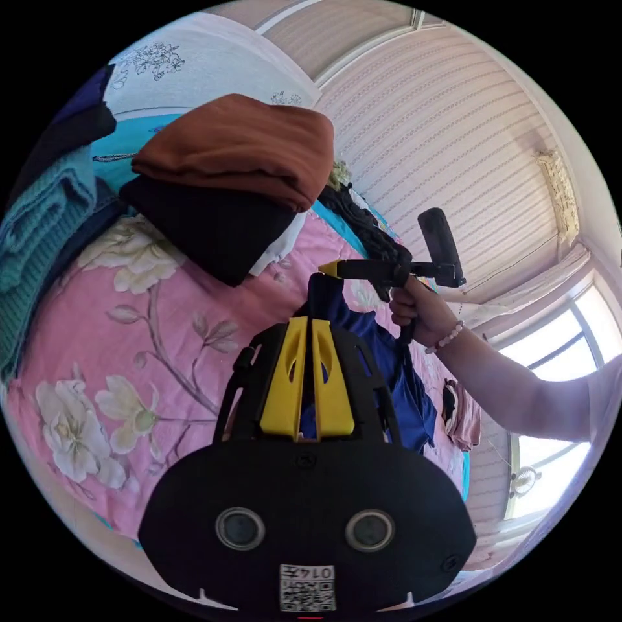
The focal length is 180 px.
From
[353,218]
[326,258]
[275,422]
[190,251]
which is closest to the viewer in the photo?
[275,422]

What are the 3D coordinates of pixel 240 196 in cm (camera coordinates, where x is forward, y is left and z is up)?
(19.1, 9.1, 15.3)

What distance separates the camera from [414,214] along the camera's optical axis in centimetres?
142.6

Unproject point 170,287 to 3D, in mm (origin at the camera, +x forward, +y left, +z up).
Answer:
(191, 184, 39)

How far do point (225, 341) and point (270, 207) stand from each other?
7.48 inches

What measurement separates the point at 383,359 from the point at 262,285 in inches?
14.17

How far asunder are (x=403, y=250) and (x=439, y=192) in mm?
1139

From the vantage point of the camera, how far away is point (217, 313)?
0.227m

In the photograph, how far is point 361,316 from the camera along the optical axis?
43.8 cm

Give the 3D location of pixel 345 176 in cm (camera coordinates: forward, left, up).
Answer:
(89.0, -19.7, 84.3)

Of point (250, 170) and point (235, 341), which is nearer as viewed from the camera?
point (250, 170)

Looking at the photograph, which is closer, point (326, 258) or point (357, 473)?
point (357, 473)

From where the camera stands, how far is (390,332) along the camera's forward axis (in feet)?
1.803

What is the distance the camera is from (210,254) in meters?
0.206

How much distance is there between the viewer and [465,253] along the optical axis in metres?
1.472

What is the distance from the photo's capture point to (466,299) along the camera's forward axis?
1793mm

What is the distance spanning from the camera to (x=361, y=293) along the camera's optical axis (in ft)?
1.705

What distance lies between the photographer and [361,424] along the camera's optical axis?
6.1cm

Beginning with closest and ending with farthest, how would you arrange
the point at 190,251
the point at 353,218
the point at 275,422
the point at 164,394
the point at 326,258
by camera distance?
the point at 275,422 < the point at 164,394 < the point at 190,251 < the point at 326,258 < the point at 353,218

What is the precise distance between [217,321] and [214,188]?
17.0cm

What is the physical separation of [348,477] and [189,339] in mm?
217

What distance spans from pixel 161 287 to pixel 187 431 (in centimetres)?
17.4

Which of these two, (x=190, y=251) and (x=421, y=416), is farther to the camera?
(x=421, y=416)
